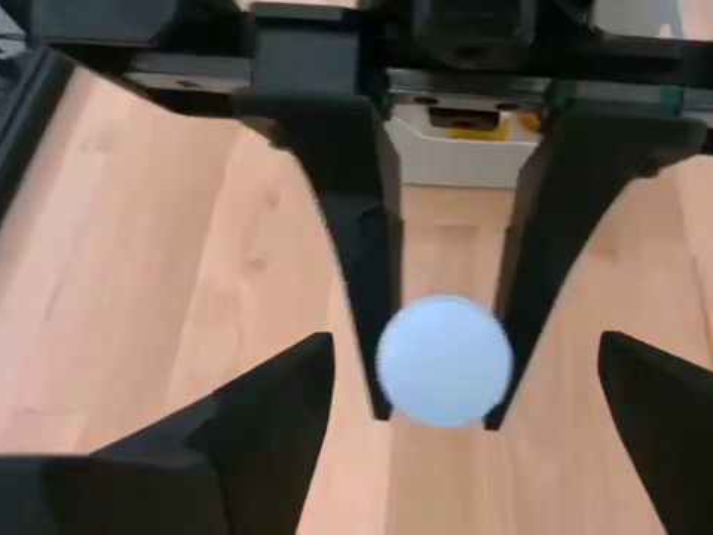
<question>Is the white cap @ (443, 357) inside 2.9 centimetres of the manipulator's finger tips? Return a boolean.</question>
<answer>True</answer>
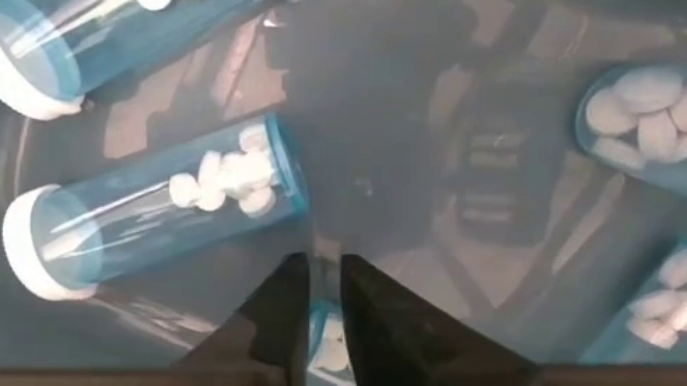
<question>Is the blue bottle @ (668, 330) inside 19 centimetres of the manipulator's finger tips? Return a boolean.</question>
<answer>True</answer>
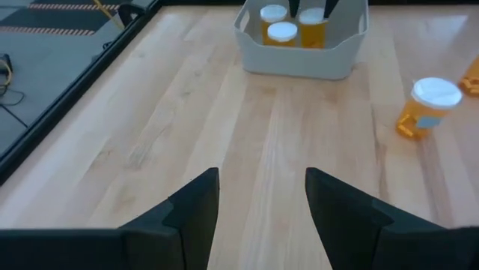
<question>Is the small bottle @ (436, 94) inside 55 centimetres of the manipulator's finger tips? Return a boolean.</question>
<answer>True</answer>
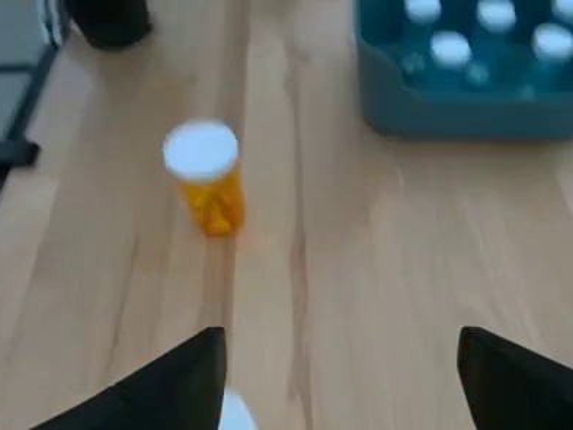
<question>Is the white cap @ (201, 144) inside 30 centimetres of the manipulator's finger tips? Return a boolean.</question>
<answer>True</answer>
